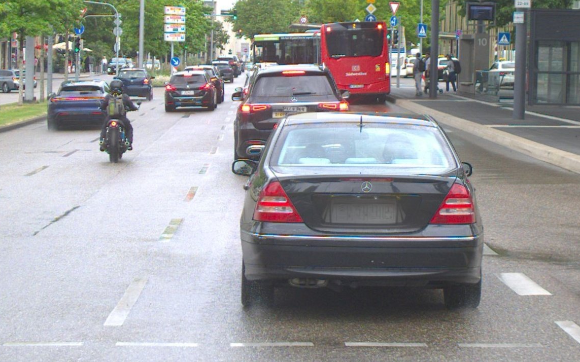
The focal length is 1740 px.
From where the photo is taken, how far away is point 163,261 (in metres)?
15.0

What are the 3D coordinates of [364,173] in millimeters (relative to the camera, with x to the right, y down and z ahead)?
(477, -49, 11203)

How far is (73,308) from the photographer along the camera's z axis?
39.1 ft

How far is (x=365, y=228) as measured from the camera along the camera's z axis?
36.4ft

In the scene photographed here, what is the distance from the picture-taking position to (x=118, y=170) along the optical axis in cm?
2898

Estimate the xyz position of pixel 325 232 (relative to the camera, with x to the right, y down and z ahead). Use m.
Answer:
(0.23, 0.33, 11.14)

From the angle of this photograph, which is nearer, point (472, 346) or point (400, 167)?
point (472, 346)

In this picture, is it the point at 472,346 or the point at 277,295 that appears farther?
the point at 277,295

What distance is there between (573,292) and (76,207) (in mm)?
9392

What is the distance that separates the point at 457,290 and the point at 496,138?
2502 cm

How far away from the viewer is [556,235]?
58.1 feet

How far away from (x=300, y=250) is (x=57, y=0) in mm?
58279

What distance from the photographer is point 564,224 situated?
18765mm

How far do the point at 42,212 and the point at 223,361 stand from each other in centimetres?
1081

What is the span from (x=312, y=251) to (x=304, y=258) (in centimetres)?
8

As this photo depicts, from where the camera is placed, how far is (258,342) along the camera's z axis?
10591 millimetres

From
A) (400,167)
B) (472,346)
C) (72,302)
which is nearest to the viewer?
(472,346)

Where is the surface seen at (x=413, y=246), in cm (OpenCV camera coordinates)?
(79, 41, 1109)

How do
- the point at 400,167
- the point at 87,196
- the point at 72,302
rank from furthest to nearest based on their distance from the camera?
the point at 87,196
the point at 72,302
the point at 400,167

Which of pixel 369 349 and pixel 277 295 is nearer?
pixel 369 349

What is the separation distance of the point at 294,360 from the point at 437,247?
152cm

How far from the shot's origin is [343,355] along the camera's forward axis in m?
10.2

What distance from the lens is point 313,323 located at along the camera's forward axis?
37.7ft
